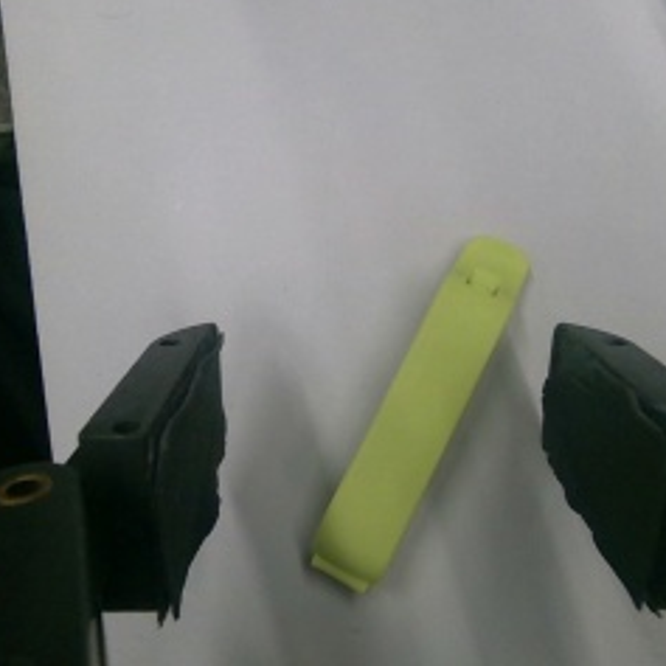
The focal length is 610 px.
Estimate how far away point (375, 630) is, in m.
0.10
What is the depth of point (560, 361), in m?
0.09
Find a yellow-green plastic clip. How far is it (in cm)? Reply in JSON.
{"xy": [422, 414], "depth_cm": 10.6}
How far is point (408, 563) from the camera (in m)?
0.11
